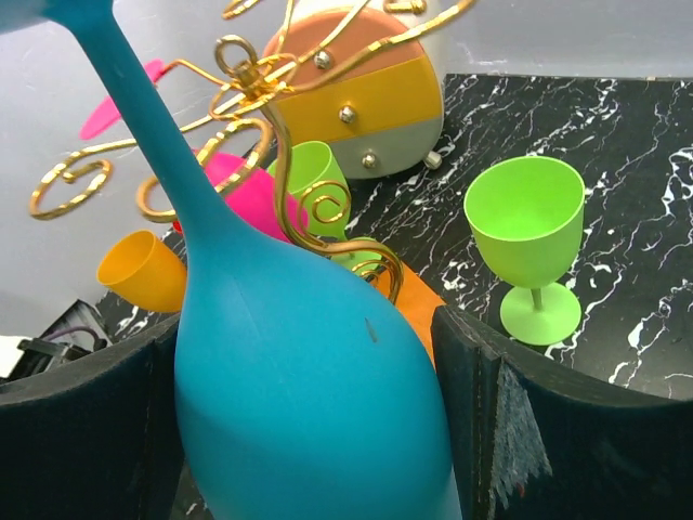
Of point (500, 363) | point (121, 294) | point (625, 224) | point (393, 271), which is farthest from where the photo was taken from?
point (121, 294)

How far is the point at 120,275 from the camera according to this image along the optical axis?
1.675ft

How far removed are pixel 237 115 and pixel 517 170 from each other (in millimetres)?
225

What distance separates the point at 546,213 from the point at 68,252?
77.4cm

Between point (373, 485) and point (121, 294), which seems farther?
point (121, 294)

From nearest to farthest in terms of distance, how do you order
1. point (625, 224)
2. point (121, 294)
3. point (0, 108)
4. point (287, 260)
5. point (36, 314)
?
point (287, 260)
point (625, 224)
point (121, 294)
point (0, 108)
point (36, 314)

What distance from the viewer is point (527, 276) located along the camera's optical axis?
0.322 metres

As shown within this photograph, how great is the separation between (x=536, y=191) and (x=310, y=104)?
0.321 m

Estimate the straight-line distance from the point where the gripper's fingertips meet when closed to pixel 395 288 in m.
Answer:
0.231

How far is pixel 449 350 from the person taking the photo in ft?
0.355

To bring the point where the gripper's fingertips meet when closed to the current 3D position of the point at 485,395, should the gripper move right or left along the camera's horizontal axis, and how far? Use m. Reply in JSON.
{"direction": "right", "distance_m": 0.030}

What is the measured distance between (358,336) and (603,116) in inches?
23.45

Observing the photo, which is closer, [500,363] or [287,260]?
[500,363]

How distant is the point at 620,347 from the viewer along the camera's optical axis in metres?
0.373

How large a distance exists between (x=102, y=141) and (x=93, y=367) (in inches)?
30.97

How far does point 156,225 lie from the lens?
2.772ft

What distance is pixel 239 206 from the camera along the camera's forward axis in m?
0.330

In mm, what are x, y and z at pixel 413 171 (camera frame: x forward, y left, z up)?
(632, -98, 137)

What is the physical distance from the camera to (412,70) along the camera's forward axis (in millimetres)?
485

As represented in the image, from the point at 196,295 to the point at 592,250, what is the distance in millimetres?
448

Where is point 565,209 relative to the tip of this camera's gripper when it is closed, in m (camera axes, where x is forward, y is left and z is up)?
(0.172, -0.174, 0.058)

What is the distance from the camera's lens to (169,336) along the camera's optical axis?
0.107 m

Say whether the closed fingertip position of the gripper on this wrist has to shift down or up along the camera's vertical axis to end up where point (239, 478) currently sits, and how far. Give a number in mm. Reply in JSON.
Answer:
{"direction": "down", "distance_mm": 27}

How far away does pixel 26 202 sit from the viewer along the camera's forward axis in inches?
26.91

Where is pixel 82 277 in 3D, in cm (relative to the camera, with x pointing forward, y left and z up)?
(78.3, 49.0, -2.5)

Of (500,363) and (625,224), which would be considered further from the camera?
(625,224)

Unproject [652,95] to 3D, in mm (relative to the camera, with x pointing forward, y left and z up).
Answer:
(533, -386, 213)
